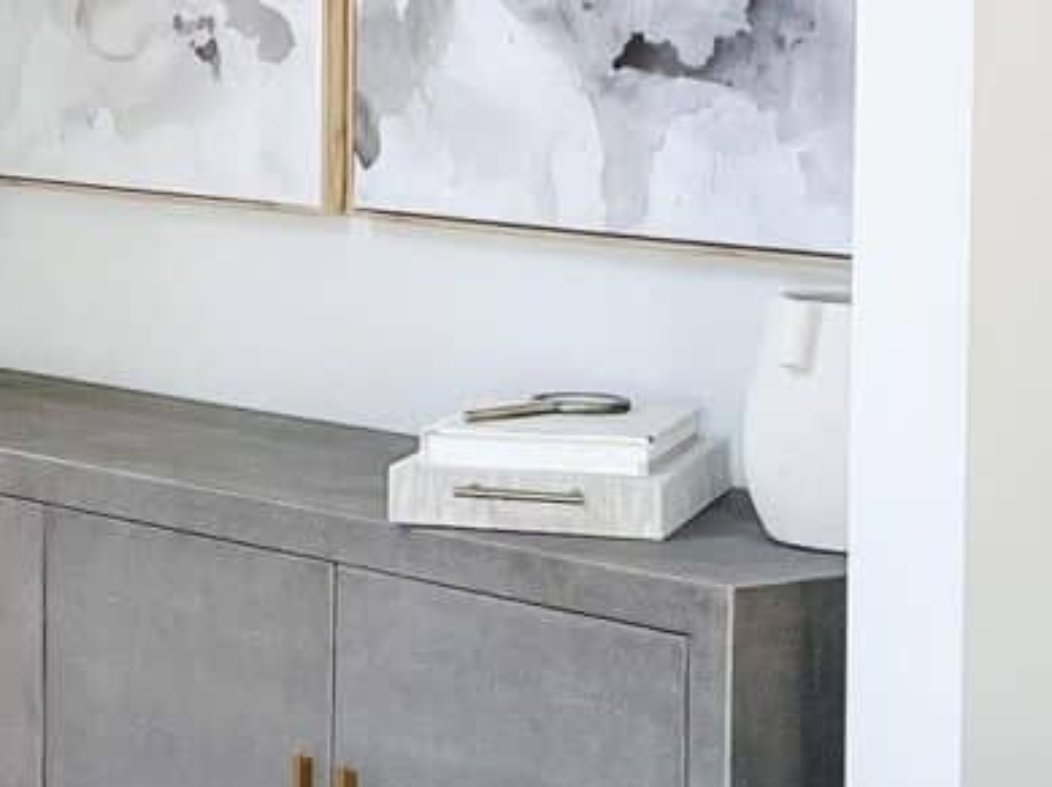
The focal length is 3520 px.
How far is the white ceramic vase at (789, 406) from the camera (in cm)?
307.4
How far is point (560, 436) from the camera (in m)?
3.15
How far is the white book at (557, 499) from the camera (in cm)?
313.1
